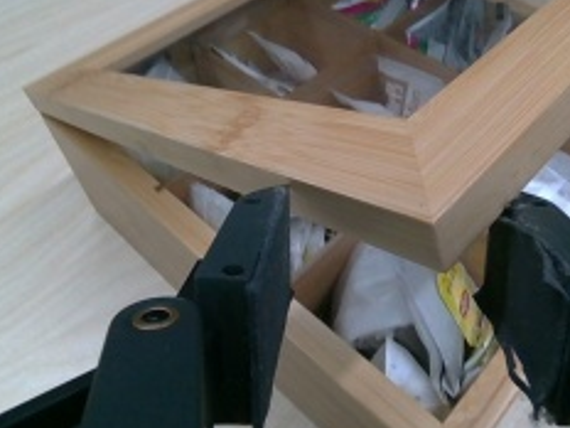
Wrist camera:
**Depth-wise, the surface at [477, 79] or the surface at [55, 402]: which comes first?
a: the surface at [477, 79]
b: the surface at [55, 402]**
b: the surface at [55, 402]

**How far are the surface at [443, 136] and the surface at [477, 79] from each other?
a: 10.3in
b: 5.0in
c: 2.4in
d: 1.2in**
d: 1.2in

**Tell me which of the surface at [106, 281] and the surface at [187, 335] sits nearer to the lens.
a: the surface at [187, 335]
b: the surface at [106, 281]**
a: the surface at [187, 335]

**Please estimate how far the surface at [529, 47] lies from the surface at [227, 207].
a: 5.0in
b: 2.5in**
a: 5.0in

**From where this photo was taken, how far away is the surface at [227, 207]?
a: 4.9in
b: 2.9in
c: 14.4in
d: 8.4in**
d: 8.4in

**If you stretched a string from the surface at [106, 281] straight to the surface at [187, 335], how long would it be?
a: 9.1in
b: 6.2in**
a: 9.1in

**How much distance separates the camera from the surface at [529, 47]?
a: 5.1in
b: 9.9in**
a: 5.1in

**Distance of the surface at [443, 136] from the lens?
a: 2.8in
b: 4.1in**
b: 4.1in

